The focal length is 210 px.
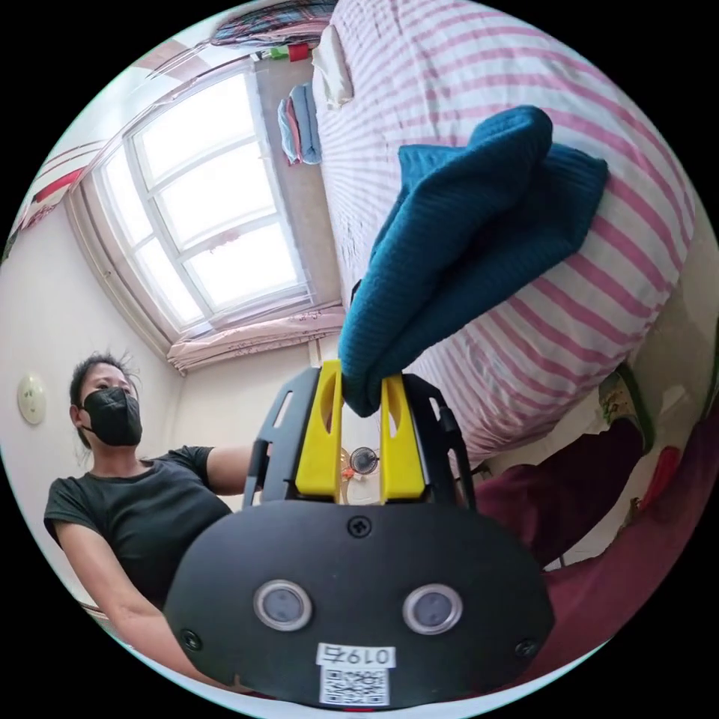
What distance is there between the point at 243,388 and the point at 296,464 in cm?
286.2

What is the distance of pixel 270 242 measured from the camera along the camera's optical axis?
1977 mm

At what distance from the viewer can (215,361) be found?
2.646 meters

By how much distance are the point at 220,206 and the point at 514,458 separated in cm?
329.6

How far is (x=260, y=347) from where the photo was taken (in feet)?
8.648

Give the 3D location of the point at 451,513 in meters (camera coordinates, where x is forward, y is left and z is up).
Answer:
(0.046, -0.024, -0.040)

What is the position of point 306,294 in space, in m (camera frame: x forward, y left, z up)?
(2.445, 0.694, 0.877)

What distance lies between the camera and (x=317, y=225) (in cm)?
180.5

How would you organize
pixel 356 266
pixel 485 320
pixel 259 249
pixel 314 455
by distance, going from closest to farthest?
pixel 314 455
pixel 485 320
pixel 356 266
pixel 259 249

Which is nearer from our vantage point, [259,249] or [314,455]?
[314,455]

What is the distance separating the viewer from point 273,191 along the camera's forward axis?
1.533 m

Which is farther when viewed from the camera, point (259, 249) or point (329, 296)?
point (329, 296)

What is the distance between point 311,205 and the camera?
163.2 cm

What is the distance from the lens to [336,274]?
230.3cm

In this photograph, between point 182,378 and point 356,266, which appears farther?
point 182,378

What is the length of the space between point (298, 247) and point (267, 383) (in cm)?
163.7

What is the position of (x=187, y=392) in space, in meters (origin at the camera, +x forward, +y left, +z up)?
(2.563, 2.710, -0.410)

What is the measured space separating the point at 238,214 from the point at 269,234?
42.6 cm

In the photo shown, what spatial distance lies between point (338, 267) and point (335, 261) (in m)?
0.108

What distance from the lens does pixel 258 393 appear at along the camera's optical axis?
2.400 m

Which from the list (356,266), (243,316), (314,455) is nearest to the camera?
(314,455)

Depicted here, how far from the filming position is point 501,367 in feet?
0.802

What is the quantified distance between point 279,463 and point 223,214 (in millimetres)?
2641
